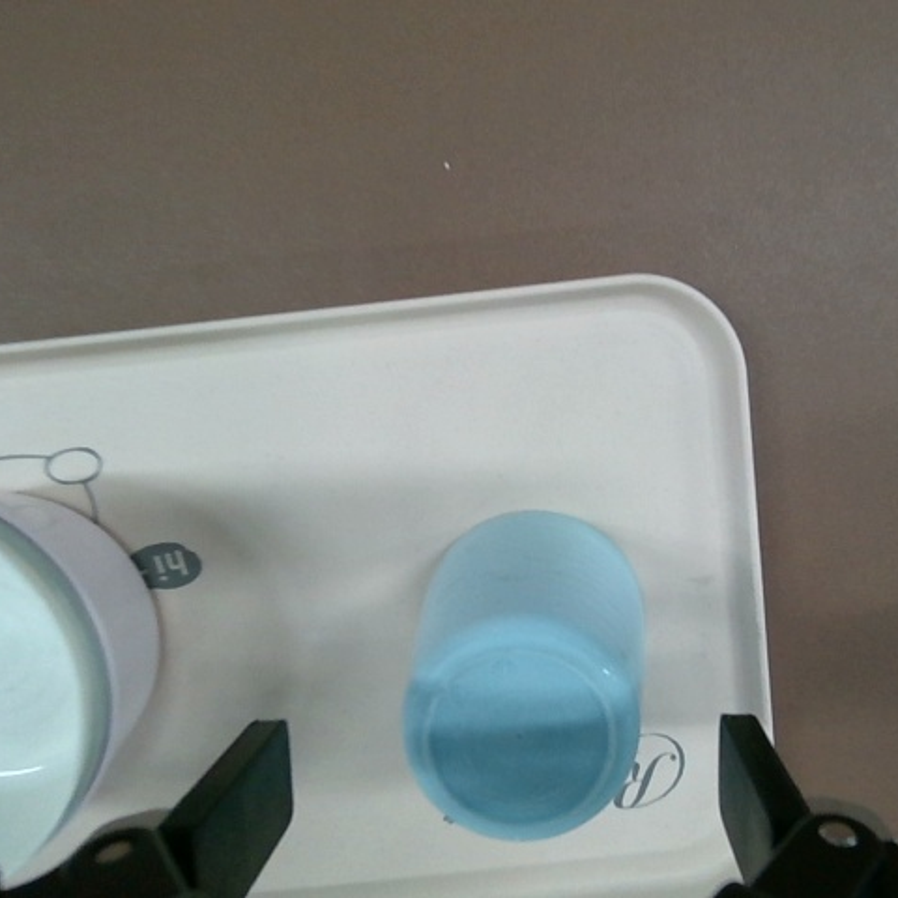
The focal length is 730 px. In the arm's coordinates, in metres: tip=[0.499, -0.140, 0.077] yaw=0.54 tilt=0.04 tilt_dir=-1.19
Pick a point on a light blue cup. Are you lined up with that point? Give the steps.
Light blue cup: at (521, 715)
Spot straight below the gripper: (508, 731)
Gap right in the picture ≈ 0.004 m
Gap up in the picture ≈ 0.006 m
Picture right, in the arm's axes = (cos(yaw), sin(yaw)) = (cos(0.54), sin(0.54)) = (0.858, 0.514)
Picture up, in the arm's axes = (-sin(yaw), cos(yaw)) = (-0.514, 0.858)
Move = gap right × picture right + gap up × picture up = 0.004 × (0.858, 0.514) + 0.006 × (-0.514, 0.858) = (0.000, 0.007) m
Target = tip + move = (0.499, -0.140) + (0.000, 0.007) = (0.499, -0.133) m
Length of the move = √(0.000² + 0.007²) = 0.007 m
Lined up (within 0.02 m)? 0.007 < 0.02, so yes
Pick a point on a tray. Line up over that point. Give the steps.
Tray: at (289, 466)
Spot straight below the gripper: (508, 731)
Gap right in the picture ≈ -0.079 m
Gap up in the picture ≈ 0.050 m
Picture right, in the arm's axes = (cos(yaw), sin(yaw)) = (cos(0.54), sin(0.54)) = (0.858, 0.514)
Picture up, in the arm's axes = (-sin(yaw), cos(yaw)) = (-0.514, 0.858)
Move = gap right × picture right + gap up × picture up = -0.079 × (0.858, 0.514) + 0.050 × (-0.514, 0.858) = (-0.093, 0.002) m
Target = tip + move = (0.499, -0.140) + (-0.093, 0.002) = (0.406, -0.138) m
Length of the move = √((-0.093)² + 0.002²) = 0.093 m
Lined up before the move (within 0.02 m)? 0.093 ≥ 0.02, so no
